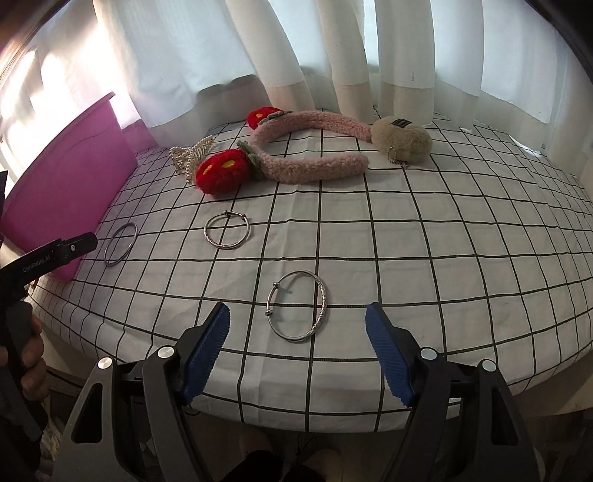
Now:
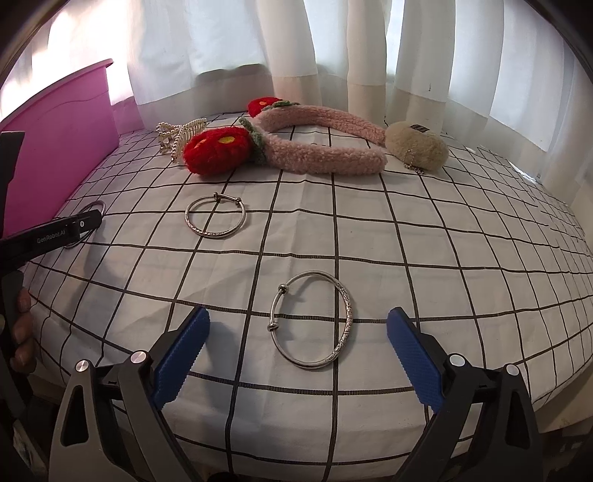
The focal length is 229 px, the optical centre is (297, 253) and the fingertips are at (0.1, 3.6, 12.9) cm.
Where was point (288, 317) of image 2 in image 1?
[280, 305]
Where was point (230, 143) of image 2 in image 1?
[232, 166]
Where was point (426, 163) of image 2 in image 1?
[408, 157]
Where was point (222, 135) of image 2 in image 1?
[224, 160]
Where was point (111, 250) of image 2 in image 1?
[149, 264]
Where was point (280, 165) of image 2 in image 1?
[275, 179]
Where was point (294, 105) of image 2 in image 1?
[287, 114]
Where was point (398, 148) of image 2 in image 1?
[382, 145]
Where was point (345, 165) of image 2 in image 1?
[329, 172]
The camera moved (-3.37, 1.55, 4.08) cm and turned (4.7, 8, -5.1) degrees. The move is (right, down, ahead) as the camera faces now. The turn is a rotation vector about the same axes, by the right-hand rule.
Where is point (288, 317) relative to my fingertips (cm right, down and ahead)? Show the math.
In image 1: (280, 305)
Lens distortion: small
Without the rotation = (280, 305) rotated by (-4.7, -8, 5.1) degrees = (241, 323)
Parallax in x = 241 - 288 = -47 px
Pixels from centre = 241 - 297 = -56 px
Depth = (focal length * move right - pixels from centre * move ahead) / parallax = (229 * (-3.37) - (-56) * 4.08) / (-47) = (-771.73 - (-228.48)) / (-47) = -543.25 / (-47) = 11.6 cm
Right of the camera = (x - centre x) * depth / focal length = (288 - 297) * 11.6 / 229 = -0.5 cm
Down from the camera = (y - centre y) * depth / focal length = (317 - 253) * 11.6 / 229 = 3.2 cm
Offset = (right, down, depth) - fingertips = (-0.5, 3.2, 11.6) - (0.1, 3.6, 12.9) = (-0.6, -0.4, -1.3) cm
Would closing now pinch that exact spot? yes
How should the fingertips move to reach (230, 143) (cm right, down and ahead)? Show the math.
In image 1: (232, 166)
Lens distortion: too large to triangulate
Estimated depth ~ 17.7 cm
Right of the camera ~ -5.8 cm
Down from the camera ~ -9.6 cm
Offset = (right, down, depth) - fingertips = (-5.8, -9.6, 17.7) - (0.1, 3.6, 12.9) = (-5.9, -13.2, 4.8) cm
Would closing now pinch that exact spot? no
